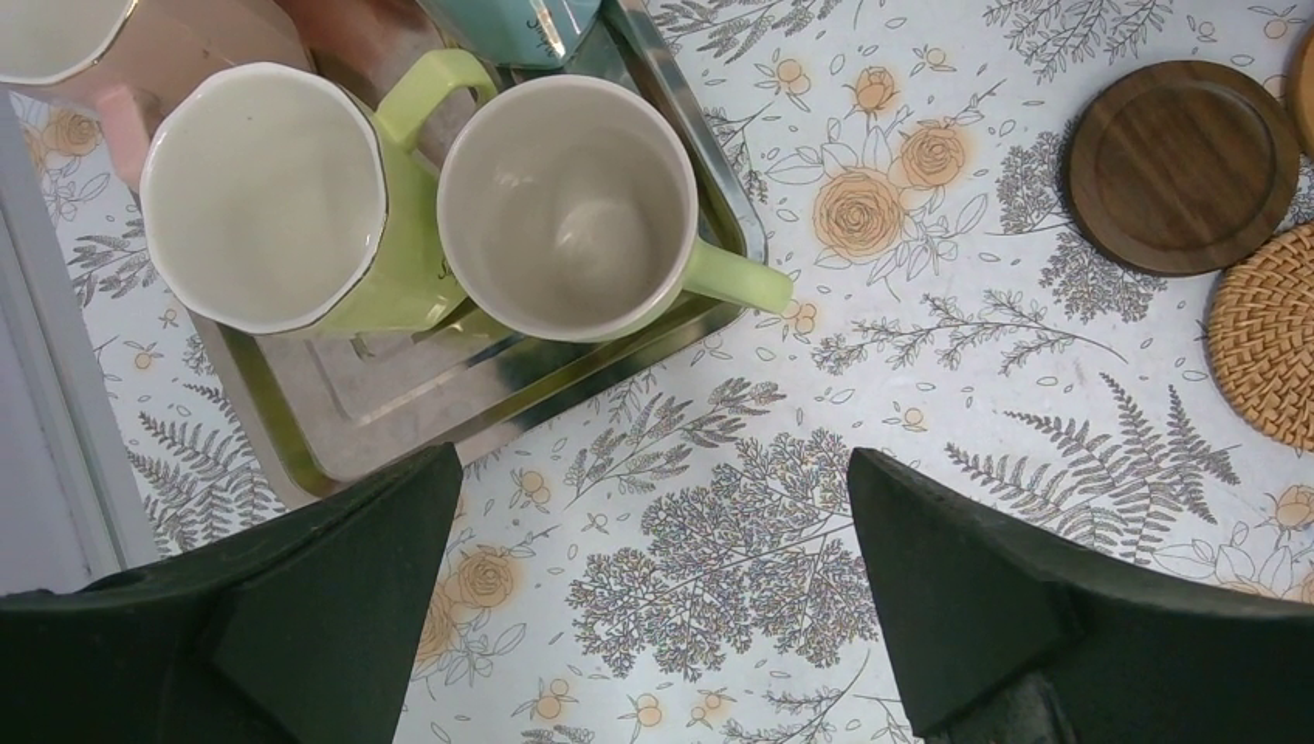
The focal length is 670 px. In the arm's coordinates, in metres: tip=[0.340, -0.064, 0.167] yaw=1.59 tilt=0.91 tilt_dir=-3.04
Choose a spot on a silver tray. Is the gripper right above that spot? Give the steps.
Silver tray: at (344, 402)
Going straight down, the gripper lands at: (690, 432)
Error right in the picture ≈ -0.168 m
Error up in the picture ≈ 0.013 m
Picture right, in the arm's axes = (cos(yaw), sin(yaw)) = (cos(1.59), sin(1.59)) = (-0.019, 1.000)
Picture up, in the arm's axes = (-sin(yaw), cos(yaw)) = (-1.000, -0.019)
Move = error right · picture right + error up · picture up = -0.168 · (-0.019, 1.000) + 0.013 · (-1.000, -0.019) = (-0.010, -0.168) m
Target = tip + move = (0.340, -0.064) + (-0.010, -0.168) = (0.330, -0.232) m
Distance to move = √((-0.010)² + (-0.168)²) = 0.168 m
Lined up (within 0.02 m)? 0.168 ≥ 0.02, so no
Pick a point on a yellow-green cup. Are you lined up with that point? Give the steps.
Yellow-green cup: at (288, 189)
Going straight down, the gripper lands at: (690, 432)
Error right in the picture ≈ -0.153 m
Error up in the picture ≈ 0.096 m
Picture right, in the arm's axes = (cos(yaw), sin(yaw)) = (cos(1.59), sin(1.59)) = (-0.019, 1.000)
Picture up, in the arm's axes = (-sin(yaw), cos(yaw)) = (-1.000, -0.019)
Move = error right · picture right + error up · picture up = -0.153 · (-0.019, 1.000) + 0.096 · (-1.000, -0.019) = (-0.093, -0.155) m
Target = tip + move = (0.340, -0.064) + (-0.093, -0.155) = (0.247, -0.219) m
Distance to move = √((-0.093)² + (-0.155)²) = 0.181 m
Lined up (within 0.02 m)? 0.181 ≥ 0.02, so no
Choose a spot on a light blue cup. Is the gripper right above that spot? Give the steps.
Light blue cup: at (518, 31)
Going straight down, the gripper lands at: (690, 432)
Error right in the picture ≈ -0.064 m
Error up in the picture ≈ 0.157 m
Picture right, in the arm's axes = (cos(yaw), sin(yaw)) = (cos(1.59), sin(1.59)) = (-0.019, 1.000)
Picture up, in the arm's axes = (-sin(yaw), cos(yaw)) = (-1.000, -0.019)
Move = error right · picture right + error up · picture up = -0.064 · (-0.019, 1.000) + 0.157 · (-1.000, -0.019) = (-0.156, -0.067) m
Target = tip + move = (0.340, -0.064) + (-0.156, -0.067) = (0.184, -0.131) m
Distance to move = √((-0.156)² + (-0.067)²) = 0.170 m
Lined up (within 0.02 m)? 0.170 ≥ 0.02, so no
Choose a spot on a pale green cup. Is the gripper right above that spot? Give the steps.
Pale green cup: at (567, 186)
Going straight down, the gripper lands at: (690, 432)
Error right in the picture ≈ -0.051 m
Error up in the picture ≈ 0.104 m
Picture right, in the arm's axes = (cos(yaw), sin(yaw)) = (cos(1.59), sin(1.59)) = (-0.019, 1.000)
Picture up, in the arm's axes = (-sin(yaw), cos(yaw)) = (-1.000, -0.019)
Move = error right · picture right + error up · picture up = -0.051 · (-0.019, 1.000) + 0.104 · (-1.000, -0.019) = (-0.103, -0.053) m
Target = tip + move = (0.340, -0.064) + (-0.103, -0.053) = (0.237, -0.117) m
Distance to move = √((-0.103)² + (-0.053)²) = 0.116 m
Lined up (within 0.02 m)? 0.116 ≥ 0.02, so no
